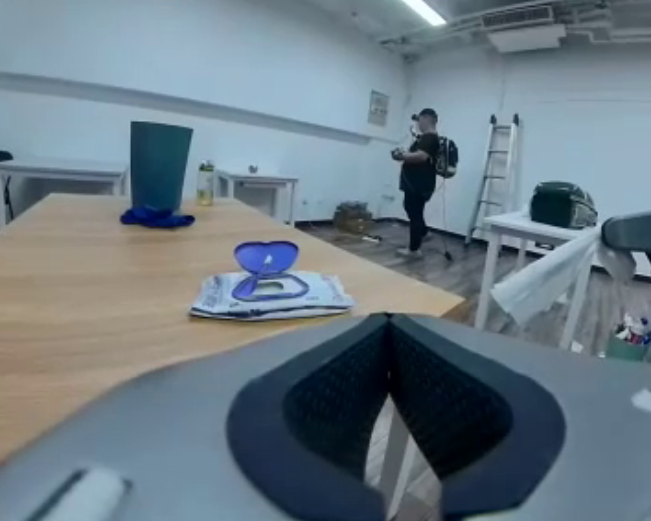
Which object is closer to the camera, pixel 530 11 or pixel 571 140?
pixel 530 11

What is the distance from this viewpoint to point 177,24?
2.074 metres

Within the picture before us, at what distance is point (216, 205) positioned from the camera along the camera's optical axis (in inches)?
44.25

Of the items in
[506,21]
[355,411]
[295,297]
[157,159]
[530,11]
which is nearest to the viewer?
[355,411]

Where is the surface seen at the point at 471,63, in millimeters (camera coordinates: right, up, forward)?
(2178, 2937, 3092)

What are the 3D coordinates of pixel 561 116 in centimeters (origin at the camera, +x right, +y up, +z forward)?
(292.7, 163.9, 232.7)

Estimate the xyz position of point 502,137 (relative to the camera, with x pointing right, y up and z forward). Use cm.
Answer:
(239.8, 158.5, 298.6)

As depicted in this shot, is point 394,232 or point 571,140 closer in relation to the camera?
point 571,140

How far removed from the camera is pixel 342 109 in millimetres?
3603

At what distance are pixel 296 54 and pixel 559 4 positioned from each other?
3.358m

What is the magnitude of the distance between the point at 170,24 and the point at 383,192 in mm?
3924

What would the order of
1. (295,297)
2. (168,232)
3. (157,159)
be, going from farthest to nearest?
(157,159)
(168,232)
(295,297)

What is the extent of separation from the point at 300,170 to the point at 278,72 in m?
1.306

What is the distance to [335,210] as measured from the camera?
4203mm

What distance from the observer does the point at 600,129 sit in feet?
6.568

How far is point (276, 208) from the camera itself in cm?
357.7

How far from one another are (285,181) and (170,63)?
1752 millimetres

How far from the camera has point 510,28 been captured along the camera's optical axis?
79.06 inches

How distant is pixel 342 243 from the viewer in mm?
3380

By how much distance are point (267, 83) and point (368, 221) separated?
245.2 cm

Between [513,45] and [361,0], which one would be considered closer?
[513,45]

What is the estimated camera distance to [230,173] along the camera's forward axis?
2.759 m

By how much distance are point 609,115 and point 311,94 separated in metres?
3.860
